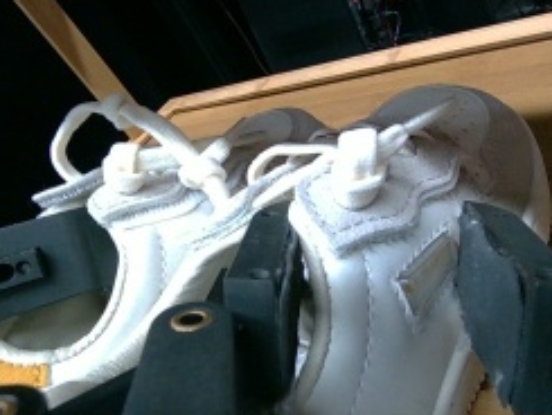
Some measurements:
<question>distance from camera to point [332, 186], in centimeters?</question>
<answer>9.5 cm</answer>
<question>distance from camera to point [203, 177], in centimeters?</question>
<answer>12.5 cm</answer>
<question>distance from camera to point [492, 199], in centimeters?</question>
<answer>11.3 cm</answer>
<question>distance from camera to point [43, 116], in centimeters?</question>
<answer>120.1 cm</answer>
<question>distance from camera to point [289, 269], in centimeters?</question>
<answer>8.1 cm</answer>
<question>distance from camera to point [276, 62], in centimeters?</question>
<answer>171.5 cm</answer>
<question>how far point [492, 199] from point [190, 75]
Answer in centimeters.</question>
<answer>159.0 cm</answer>
